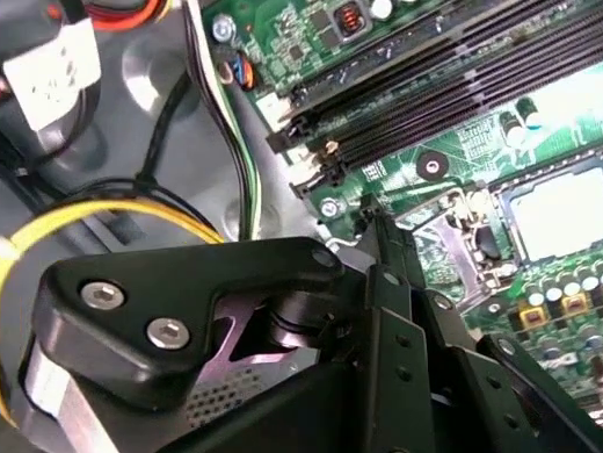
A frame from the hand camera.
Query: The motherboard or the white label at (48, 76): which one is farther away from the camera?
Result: motherboard
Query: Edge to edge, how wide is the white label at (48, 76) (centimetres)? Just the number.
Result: 1.2
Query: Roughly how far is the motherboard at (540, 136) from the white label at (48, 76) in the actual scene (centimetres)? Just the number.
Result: 14.7
